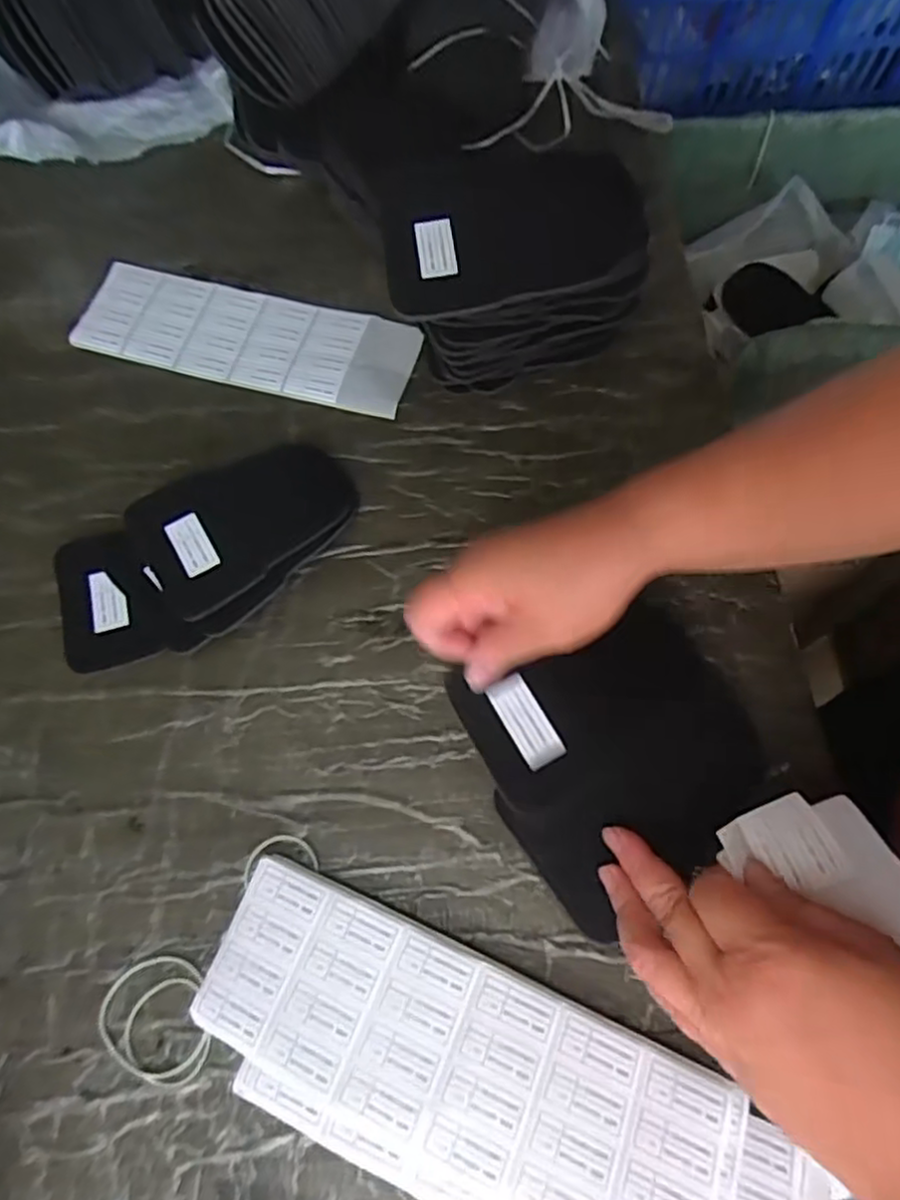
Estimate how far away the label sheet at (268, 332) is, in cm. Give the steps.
Opposite edges: (89, 303), (411, 374)
True size ≈ 24.4 cm
Size in pixels = √((411 − 89)² + (374 − 303)²) = 330 px
Focal length ≈ 690 px
Depth = focal length × true size / size in pixels = 690 × 24.4 / 330 = 51.0 cm
